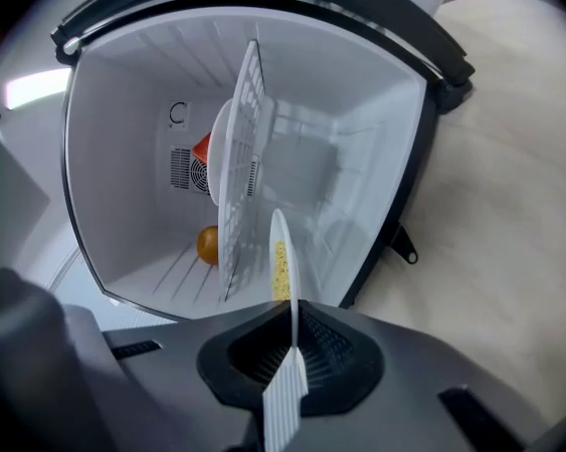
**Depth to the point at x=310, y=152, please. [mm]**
304mm

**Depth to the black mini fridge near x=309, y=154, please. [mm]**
305mm

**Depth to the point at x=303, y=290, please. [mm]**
297mm

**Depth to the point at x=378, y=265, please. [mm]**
199mm

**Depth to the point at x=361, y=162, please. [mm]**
192mm

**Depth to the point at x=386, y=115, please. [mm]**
140mm

